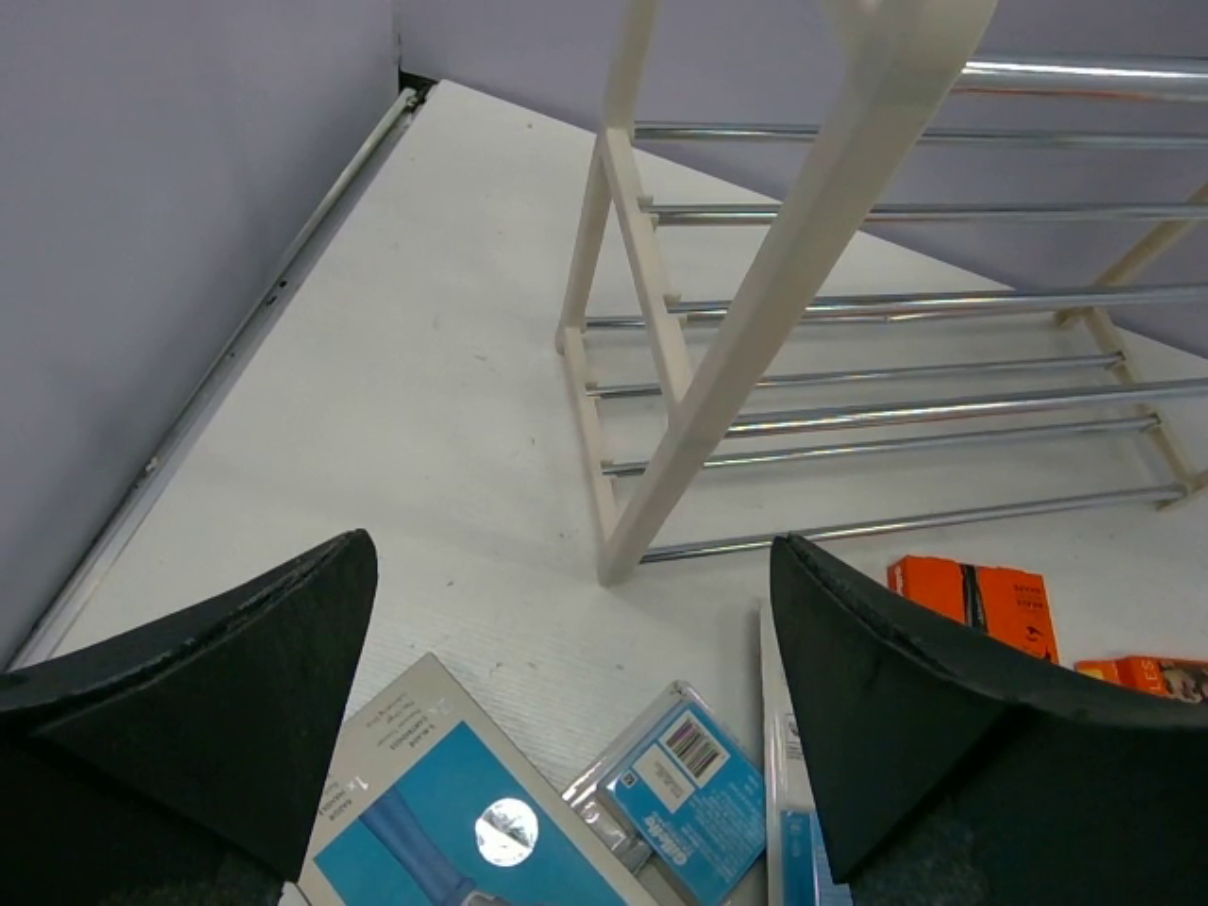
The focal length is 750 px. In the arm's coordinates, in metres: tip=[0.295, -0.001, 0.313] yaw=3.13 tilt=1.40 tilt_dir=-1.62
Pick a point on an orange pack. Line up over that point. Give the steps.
Orange pack: pixel (1001, 603)
Going straight down, the gripper lands at: (501, 740)
Offset right in the picture ≈ 0.312 m
Offset up in the picture ≈ 0.096 m
Picture right, in the arm's axes = (cos(yaw), sin(yaw)) = (cos(3.13), sin(3.13)) = (-1.000, 0.012)
Picture up, in the arm's axes = (-sin(yaw), cos(yaw)) = (-0.012, -1.000)
Move = offset right × picture right + offset up × picture up = 0.312 × (-1.000, 0.012) + 0.096 × (-0.012, -1.000) = (-0.313, -0.092) m
Goal = tip + move = (0.295, -0.001) + (-0.313, -0.092) = (-0.018, -0.093) m
Length of the move = √((-0.313)² + (-0.092)²) = 0.326 m
Lined up already (within 0.02 m)? 0.326 ≥ 0.02, so no
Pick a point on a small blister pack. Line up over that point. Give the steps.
Small blister pack: pixel (672, 793)
Going straight down, the gripper lands at: (501, 740)
Offset right in the picture ≈ 0.093 m
Offset up in the picture ≈ -0.021 m
Picture right, in the arm's axes = (cos(yaw), sin(yaw)) = (cos(3.13), sin(3.13)) = (-1.000, 0.012)
Picture up, in the arm's axes = (-sin(yaw), cos(yaw)) = (-0.012, -1.000)
Move = offset right × picture right + offset up × picture up = 0.093 × (-1.000, 0.012) + (-0.021) × (-0.012, -1.000) = (-0.093, 0.022) m
Goal = tip + move = (0.295, -0.001) + (-0.093, 0.022) = (0.202, 0.021) m
Length of the move = √((-0.093)² + 0.022²) = 0.096 m
Lined up already (within 0.02 m)? 0.096 ≥ 0.02, so no
